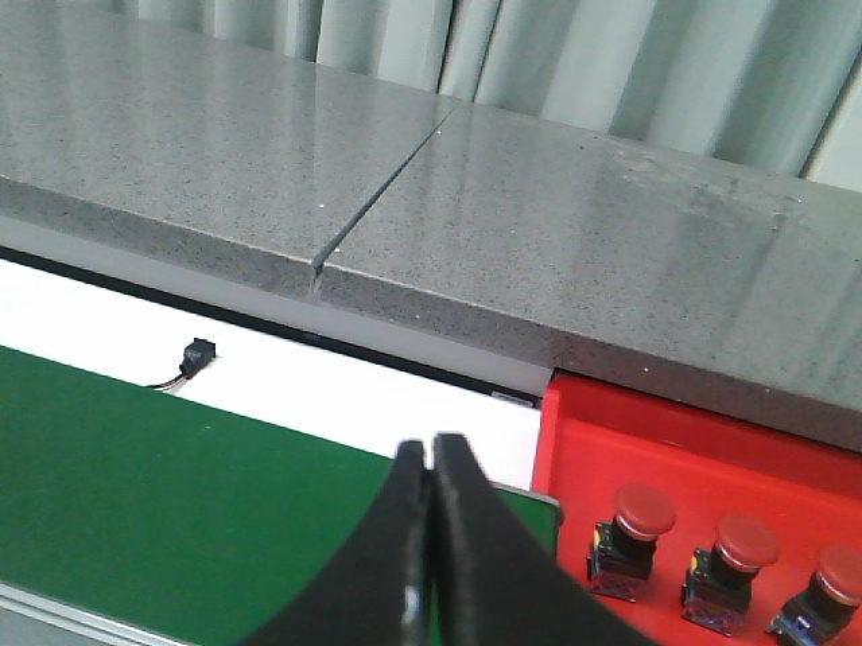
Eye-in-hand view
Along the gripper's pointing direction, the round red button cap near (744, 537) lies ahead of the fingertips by 238 mm.
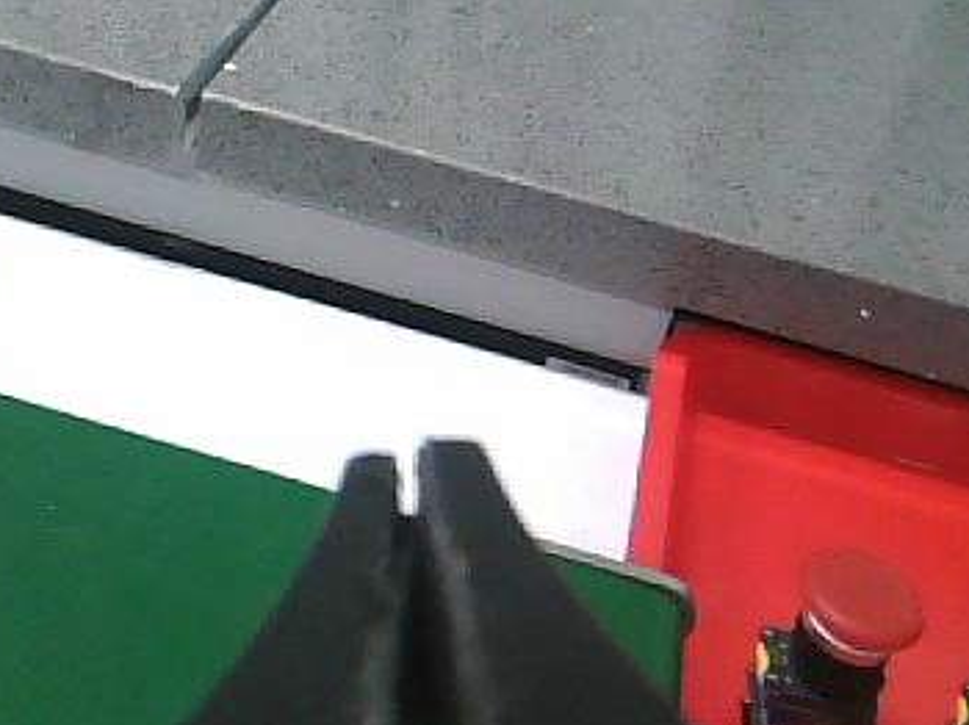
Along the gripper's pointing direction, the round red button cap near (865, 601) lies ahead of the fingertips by 249 mm.
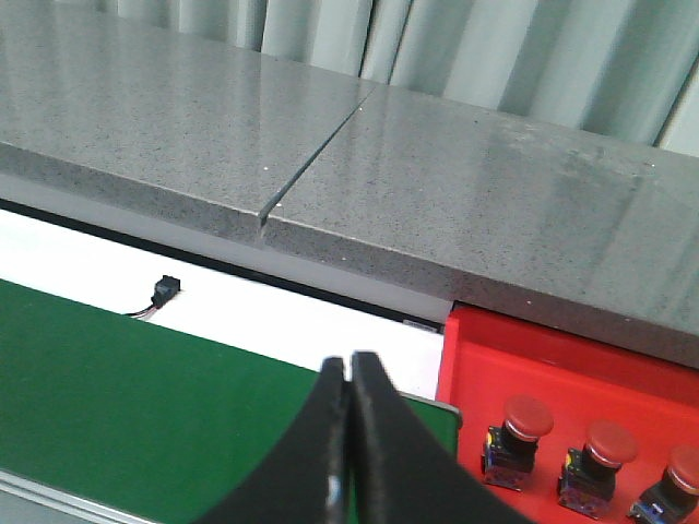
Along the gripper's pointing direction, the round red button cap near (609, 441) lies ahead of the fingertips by 235 mm.
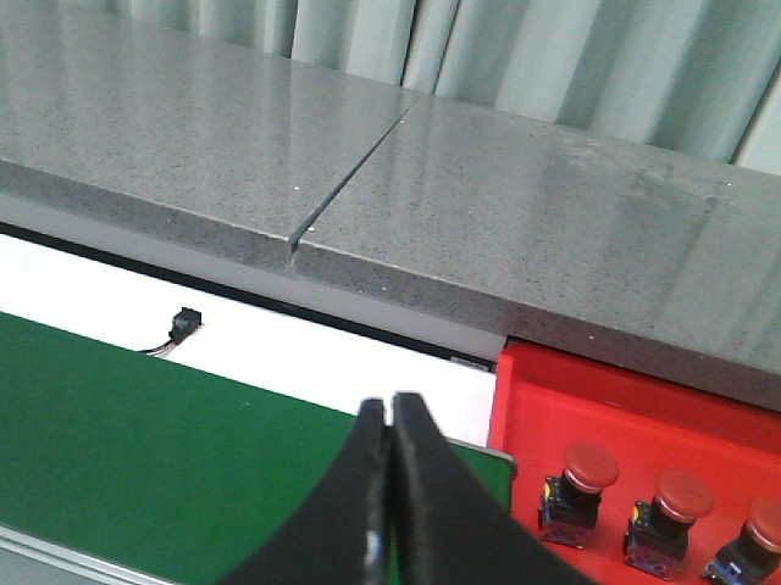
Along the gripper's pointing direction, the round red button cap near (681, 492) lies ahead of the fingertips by 235 mm.
